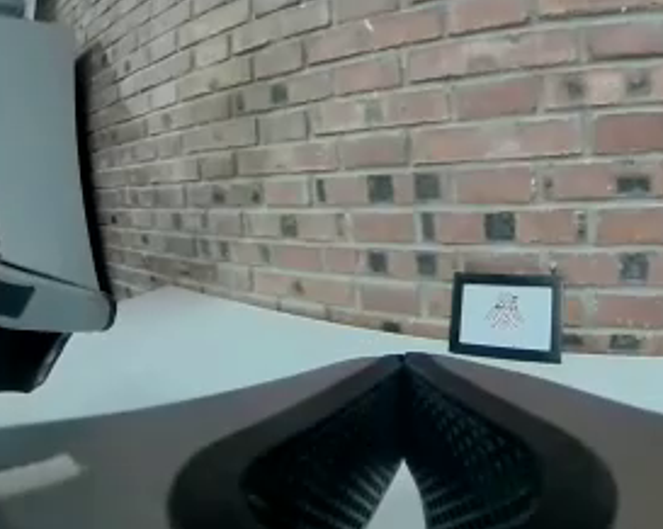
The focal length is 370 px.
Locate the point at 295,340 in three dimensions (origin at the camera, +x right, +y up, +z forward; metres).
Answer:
(-0.060, -0.124, 0.616)

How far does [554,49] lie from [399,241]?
34.9 centimetres

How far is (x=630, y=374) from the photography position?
13.90 inches

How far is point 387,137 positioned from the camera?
19.96 inches

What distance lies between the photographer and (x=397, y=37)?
0.447 m

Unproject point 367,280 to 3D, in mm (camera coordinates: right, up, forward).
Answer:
(59, -27, 607)

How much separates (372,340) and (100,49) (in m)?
1.149

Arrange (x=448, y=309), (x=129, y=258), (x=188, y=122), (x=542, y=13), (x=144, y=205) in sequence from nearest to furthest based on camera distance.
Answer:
(x=542, y=13)
(x=448, y=309)
(x=188, y=122)
(x=144, y=205)
(x=129, y=258)

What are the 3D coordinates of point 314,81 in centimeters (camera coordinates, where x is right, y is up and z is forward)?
(-3.6, 29.3, 54.9)

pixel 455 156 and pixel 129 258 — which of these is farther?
pixel 129 258

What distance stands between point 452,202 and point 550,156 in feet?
0.484

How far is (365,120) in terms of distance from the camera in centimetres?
51.9

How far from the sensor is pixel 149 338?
67.7 cm

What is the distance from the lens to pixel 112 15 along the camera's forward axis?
87.7cm

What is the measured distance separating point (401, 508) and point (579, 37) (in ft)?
1.741

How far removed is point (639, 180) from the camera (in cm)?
33.3

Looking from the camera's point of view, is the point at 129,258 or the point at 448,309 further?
the point at 129,258

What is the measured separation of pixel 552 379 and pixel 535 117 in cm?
32.8

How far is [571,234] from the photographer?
403 millimetres

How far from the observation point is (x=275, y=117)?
0.617 metres

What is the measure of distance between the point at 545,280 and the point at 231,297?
63.6cm

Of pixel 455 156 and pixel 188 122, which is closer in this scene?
pixel 455 156

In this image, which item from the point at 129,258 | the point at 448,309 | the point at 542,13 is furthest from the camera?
the point at 129,258
